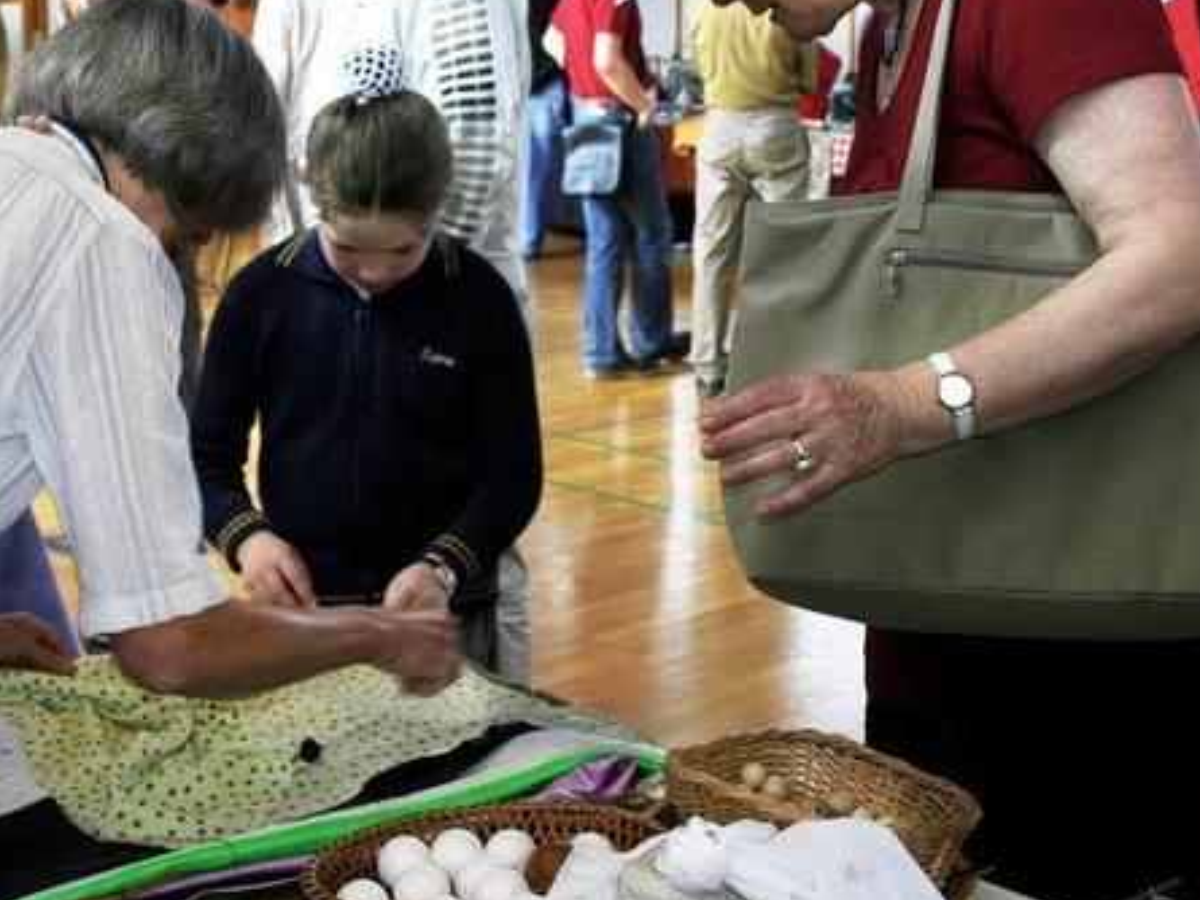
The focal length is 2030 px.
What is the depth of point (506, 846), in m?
1.596
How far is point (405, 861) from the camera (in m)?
1.579
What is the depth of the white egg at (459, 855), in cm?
159.3
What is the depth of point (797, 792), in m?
1.621
